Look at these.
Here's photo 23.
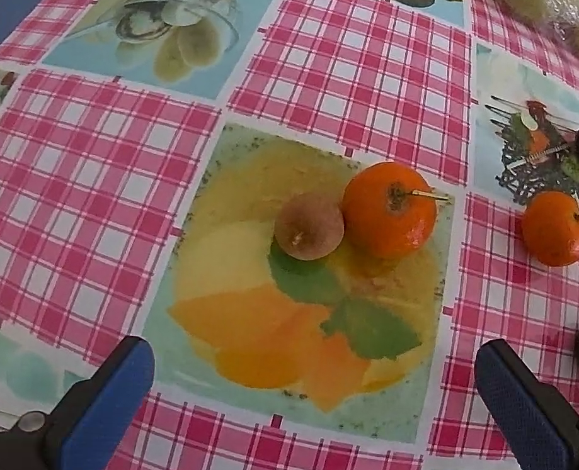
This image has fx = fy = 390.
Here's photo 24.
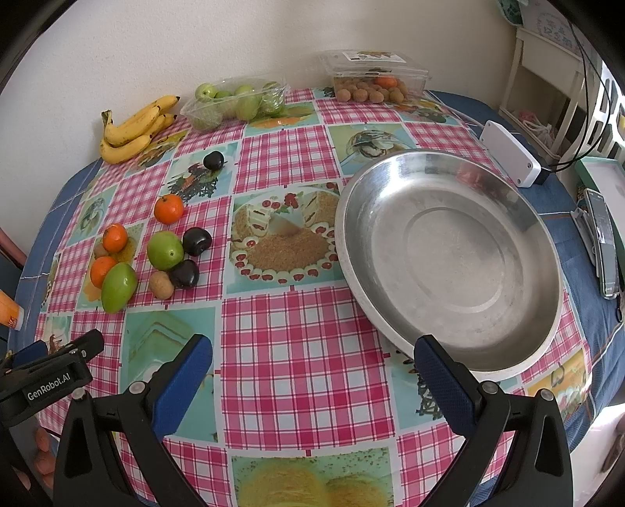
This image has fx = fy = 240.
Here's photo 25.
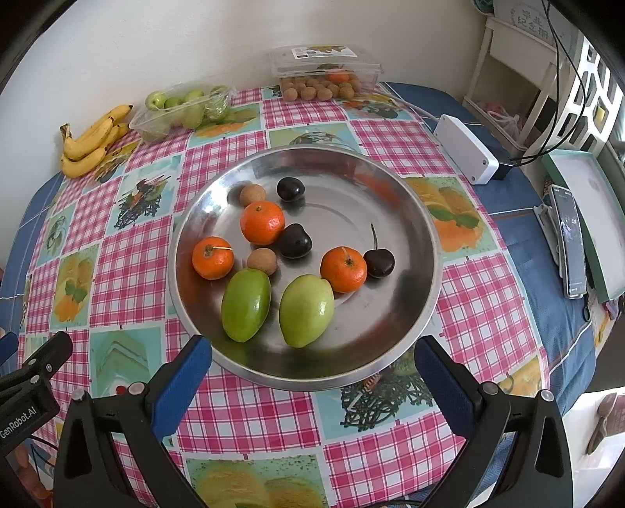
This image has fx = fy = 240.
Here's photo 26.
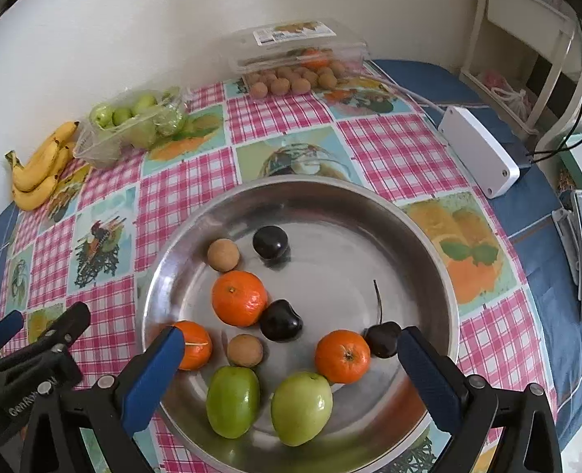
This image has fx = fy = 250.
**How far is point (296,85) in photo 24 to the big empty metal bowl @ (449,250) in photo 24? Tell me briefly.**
About 452 millimeters apart.

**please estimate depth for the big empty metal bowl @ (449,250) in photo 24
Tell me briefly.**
Roughly 198 millimeters from the viewpoint.

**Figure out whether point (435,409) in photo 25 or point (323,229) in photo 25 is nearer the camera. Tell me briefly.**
Looks like point (435,409) in photo 25.

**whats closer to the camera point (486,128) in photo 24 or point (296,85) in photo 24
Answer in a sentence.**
Point (486,128) in photo 24 is closer to the camera.

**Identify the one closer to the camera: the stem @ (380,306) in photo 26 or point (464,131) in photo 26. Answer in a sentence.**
It's the stem @ (380,306) in photo 26.

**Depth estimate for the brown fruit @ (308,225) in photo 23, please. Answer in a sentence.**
I'd say 139 millimeters.

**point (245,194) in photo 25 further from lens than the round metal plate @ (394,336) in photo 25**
Yes

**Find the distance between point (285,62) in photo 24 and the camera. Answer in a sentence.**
That's 354 millimeters.

